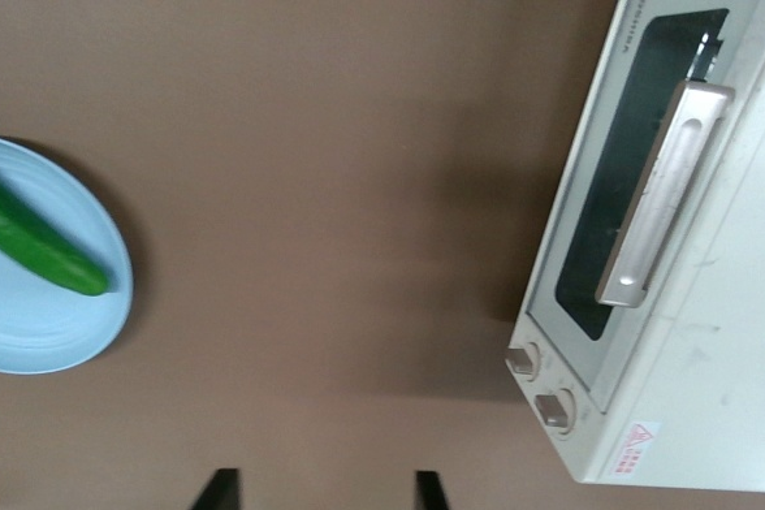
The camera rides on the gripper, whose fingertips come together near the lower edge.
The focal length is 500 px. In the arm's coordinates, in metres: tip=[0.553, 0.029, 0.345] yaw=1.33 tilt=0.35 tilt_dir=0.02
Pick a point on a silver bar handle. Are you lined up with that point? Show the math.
Silver bar handle: at (696, 104)
Where the gripper would land: (319, 204)
Gap right in the image ≈ 0.207 m
Gap up in the image ≈ 0.093 m
Image right, in the arm's axes = (cos(yaw), sin(yaw)) = (cos(1.33), sin(1.33)) = (0.238, 0.971)
Image up, in the arm's axes = (-sin(yaw), cos(yaw)) = (-0.971, 0.238)
Move = gap right × image right + gap up × image up = 0.207 × (0.238, 0.971) + 0.093 × (-0.971, 0.238) = (-0.041, 0.223) m
New position = tip + move = (0.553, 0.029) + (-0.041, 0.223) = (0.512, 0.252) m
Distance to move = √((-0.041)² + 0.223²) = 0.227 m
Lined up (within 0.02 m)? 0.227 ≥ 0.02, so no
